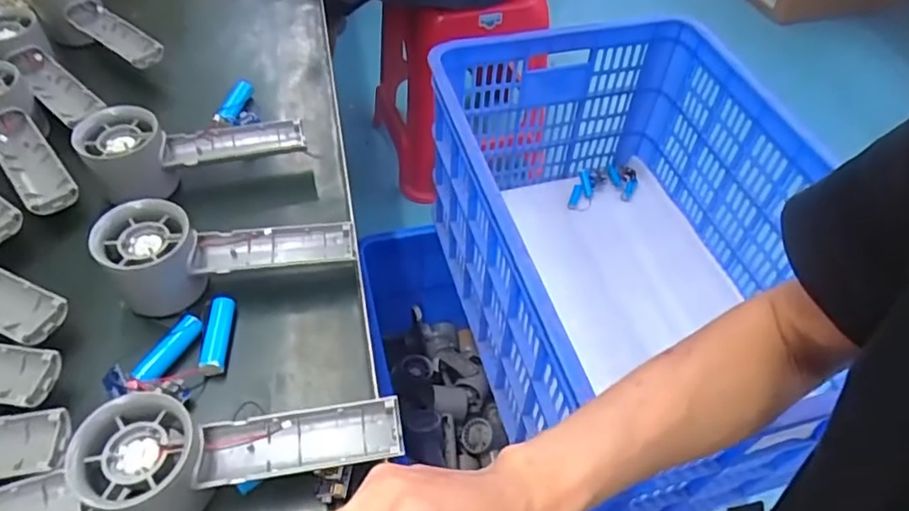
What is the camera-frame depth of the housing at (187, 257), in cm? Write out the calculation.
Edge pixels: (118, 291), (349, 222)
Real span across the view: about 16.3 cm
Span in the image = sqrt((349 - 118)^2 + (291 - 222)^2) = 241 px
Focal length: about 590 px
Distance = focal length * real span / span in the image = 590 * 16.3 / 241 = 39.9 cm
